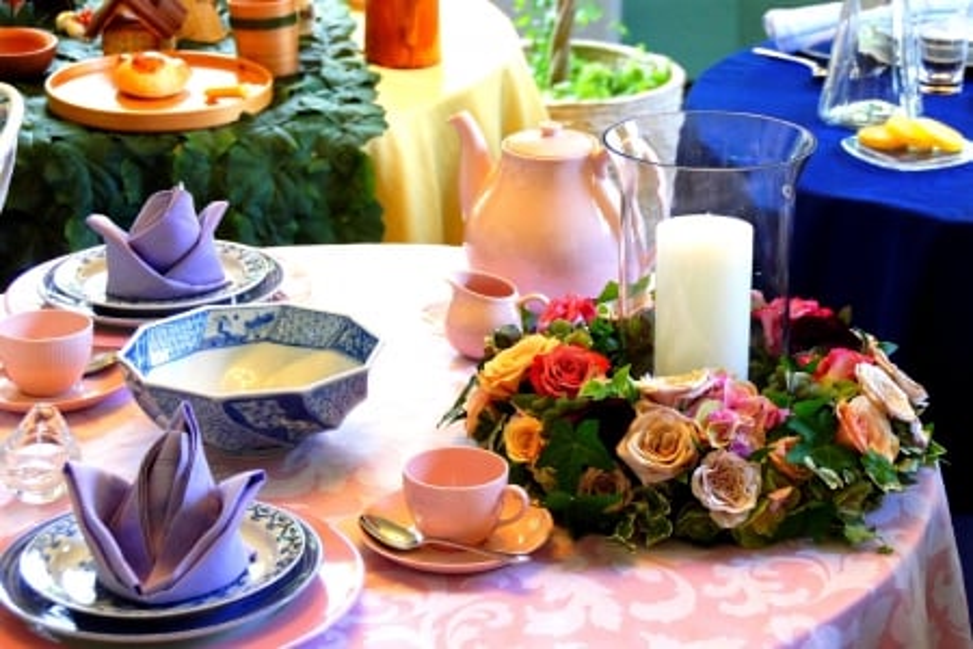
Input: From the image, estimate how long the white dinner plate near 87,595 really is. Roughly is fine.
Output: 0.2 metres.
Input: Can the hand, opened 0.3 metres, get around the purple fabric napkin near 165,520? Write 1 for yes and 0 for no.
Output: 1
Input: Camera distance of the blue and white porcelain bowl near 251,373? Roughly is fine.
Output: 2.3 metres.
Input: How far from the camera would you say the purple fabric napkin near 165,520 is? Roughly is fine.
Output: 1.9 metres.
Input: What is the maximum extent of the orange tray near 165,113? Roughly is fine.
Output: 0.3 metres.
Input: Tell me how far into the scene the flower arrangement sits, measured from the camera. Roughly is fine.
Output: 2.0 metres.
